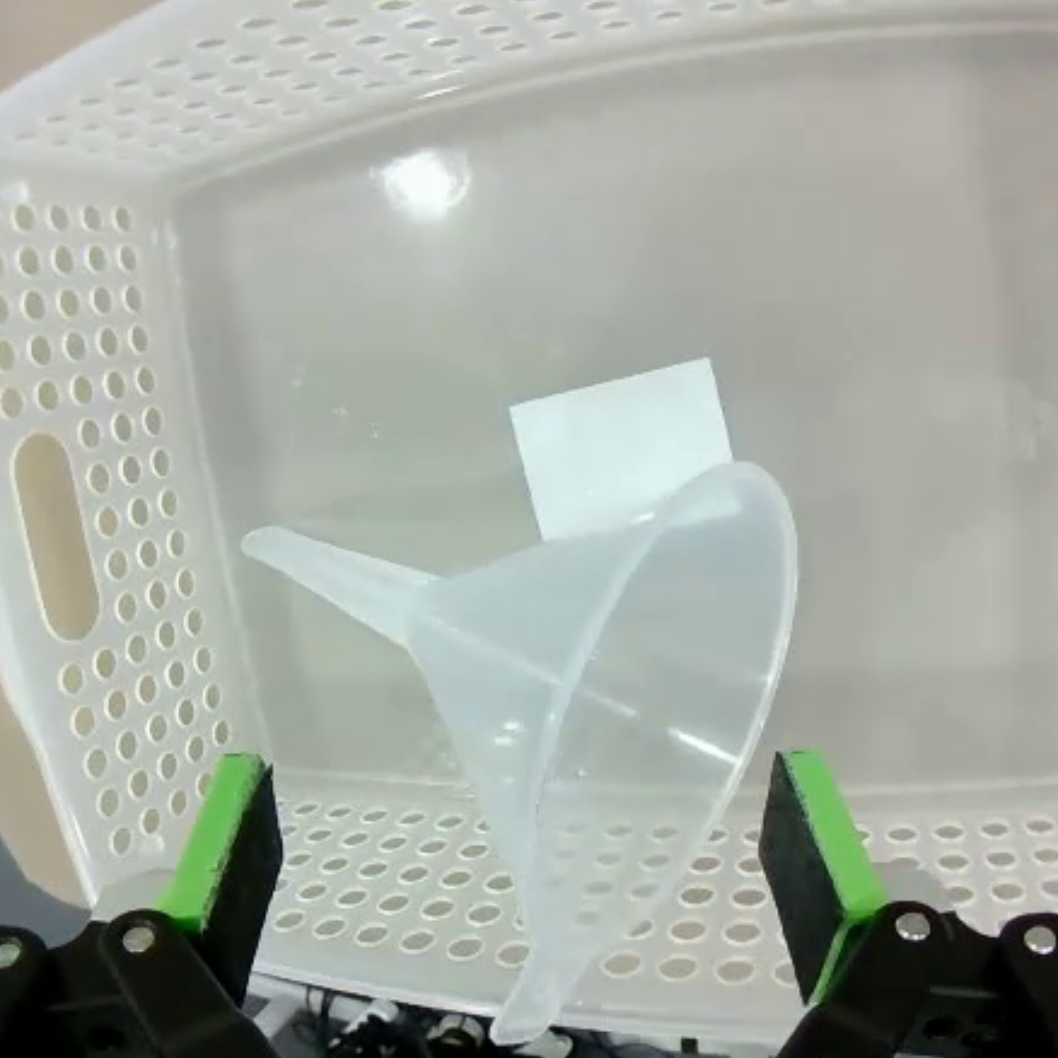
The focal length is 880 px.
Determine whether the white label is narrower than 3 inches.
yep
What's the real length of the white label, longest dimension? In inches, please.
2.0 inches
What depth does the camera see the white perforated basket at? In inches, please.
7.6 inches
